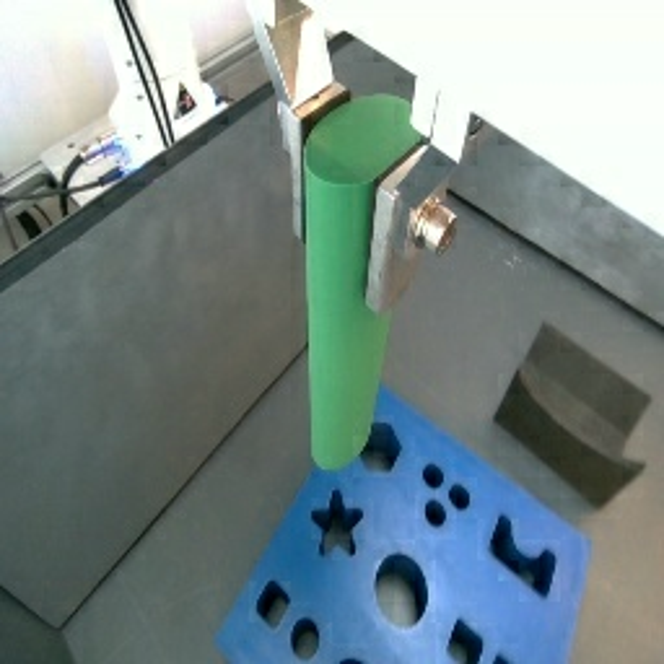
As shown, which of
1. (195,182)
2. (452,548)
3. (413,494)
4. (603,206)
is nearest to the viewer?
(452,548)

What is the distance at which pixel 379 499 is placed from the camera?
36.7 centimetres

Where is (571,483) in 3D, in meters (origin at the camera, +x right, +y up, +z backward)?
(0.257, -0.116, -0.418)

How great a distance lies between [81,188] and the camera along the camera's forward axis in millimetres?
599

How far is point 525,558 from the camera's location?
1.134ft

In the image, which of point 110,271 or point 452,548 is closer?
point 452,548

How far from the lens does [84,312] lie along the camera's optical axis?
0.370m

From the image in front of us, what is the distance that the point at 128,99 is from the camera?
0.553m

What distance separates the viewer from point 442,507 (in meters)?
0.365

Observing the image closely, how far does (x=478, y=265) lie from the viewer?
570 millimetres

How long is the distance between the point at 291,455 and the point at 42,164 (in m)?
0.628

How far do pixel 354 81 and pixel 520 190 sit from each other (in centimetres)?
26.5

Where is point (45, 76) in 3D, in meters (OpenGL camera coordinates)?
(-0.481, 0.334, -0.693)

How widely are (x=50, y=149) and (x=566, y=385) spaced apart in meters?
0.867

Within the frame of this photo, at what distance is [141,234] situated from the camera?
399 mm

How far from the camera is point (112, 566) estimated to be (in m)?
0.388

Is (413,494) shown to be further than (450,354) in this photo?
No

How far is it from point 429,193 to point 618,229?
1.801ft

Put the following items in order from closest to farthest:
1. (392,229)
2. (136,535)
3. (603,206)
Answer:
(392,229) → (136,535) → (603,206)

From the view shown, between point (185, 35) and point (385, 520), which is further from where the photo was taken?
point (185, 35)

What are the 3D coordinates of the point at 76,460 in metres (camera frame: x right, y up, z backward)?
(-0.226, -0.086, -0.367)

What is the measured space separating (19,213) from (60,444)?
18.28 inches

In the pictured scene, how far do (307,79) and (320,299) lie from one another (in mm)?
59
